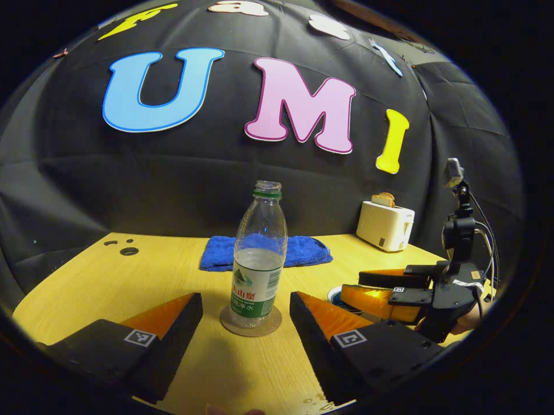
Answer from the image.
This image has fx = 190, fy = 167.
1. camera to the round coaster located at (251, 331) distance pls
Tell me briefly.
7.3 in.
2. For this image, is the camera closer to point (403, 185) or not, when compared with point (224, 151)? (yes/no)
no
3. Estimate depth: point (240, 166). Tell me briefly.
18.0 in, roughly.
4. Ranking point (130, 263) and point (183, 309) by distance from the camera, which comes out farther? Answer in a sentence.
I'd go with point (130, 263).
